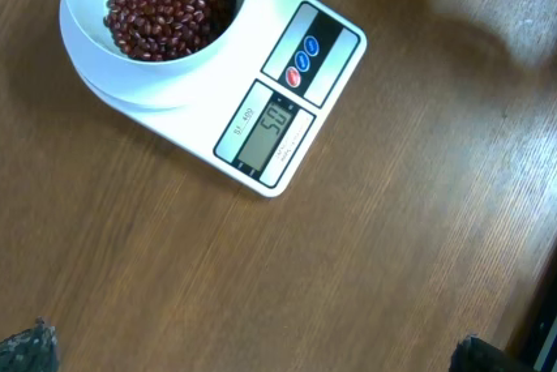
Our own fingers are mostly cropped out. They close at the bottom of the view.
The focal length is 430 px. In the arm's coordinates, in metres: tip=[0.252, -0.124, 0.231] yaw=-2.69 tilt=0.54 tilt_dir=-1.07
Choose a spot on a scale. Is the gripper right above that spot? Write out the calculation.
Scale: pixel (240, 106)
Spot straight below the gripper: (267, 276)
Gap right in the picture ≈ -0.021 m
Gap up in the picture ≈ 0.130 m
Picture right, in the arm's axes = (cos(yaw), sin(yaw)) = (cos(-2.69), sin(-2.69)) = (-0.900, -0.436)
Picture up, in the arm's axes = (-sin(yaw), cos(yaw)) = (0.436, -0.900)
Move = gap right × picture right + gap up × picture up = -0.021 × (-0.900, -0.436) + 0.130 × (0.436, -0.900) = (0.076, -0.108) m
New position = tip + move = (0.252, -0.124) + (0.076, -0.108) = (0.328, -0.232) m
Distance to move = √(0.076² + (-0.108)²) = 0.132 m
Lined up (within 0.02 m)? 0.132 ≥ 0.02, so no
